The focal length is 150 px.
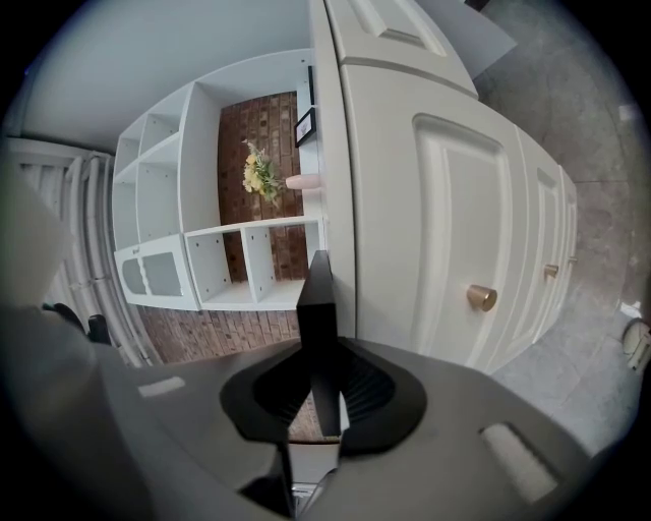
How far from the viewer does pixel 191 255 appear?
44.5 centimetres

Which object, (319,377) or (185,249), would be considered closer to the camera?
(319,377)

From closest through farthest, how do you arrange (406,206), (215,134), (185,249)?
(406,206)
(185,249)
(215,134)

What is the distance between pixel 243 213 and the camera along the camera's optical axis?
2.293 ft

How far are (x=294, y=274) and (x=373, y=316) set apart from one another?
0.681m

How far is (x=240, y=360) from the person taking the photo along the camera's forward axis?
6.1 cm

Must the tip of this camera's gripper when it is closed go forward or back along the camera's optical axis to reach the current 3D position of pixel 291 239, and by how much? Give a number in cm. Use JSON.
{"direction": "forward", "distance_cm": 62.7}

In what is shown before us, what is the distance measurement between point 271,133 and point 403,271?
0.897 m

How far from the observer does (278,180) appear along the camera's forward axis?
0.514 metres

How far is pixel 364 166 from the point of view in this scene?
0.098 meters

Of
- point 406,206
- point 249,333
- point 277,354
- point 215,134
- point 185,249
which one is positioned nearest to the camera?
point 277,354

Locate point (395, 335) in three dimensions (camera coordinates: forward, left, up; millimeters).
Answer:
(120, -60, -64)

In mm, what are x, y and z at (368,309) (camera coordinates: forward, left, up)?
(116, -33, -38)

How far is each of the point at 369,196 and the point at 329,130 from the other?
5.9cm

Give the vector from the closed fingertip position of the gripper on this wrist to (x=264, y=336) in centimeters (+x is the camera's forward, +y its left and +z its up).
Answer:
(73.9, 36.7, -40.2)

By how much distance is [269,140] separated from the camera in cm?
63.1

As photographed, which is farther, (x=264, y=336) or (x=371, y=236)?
(x=264, y=336)

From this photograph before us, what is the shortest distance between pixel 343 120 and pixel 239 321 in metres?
1.019

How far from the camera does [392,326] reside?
119 millimetres

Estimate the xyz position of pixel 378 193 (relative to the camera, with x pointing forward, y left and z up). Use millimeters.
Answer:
(101, -37, 48)

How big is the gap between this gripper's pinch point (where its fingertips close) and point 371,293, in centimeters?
5.1

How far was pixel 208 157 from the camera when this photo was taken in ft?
1.673

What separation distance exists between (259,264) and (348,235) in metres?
0.492

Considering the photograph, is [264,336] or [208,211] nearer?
[208,211]

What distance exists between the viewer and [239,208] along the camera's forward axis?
27.30 inches

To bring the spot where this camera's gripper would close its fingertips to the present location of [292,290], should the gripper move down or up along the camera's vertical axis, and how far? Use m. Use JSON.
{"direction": "down", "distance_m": 0.060}

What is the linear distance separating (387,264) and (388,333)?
0.061 m
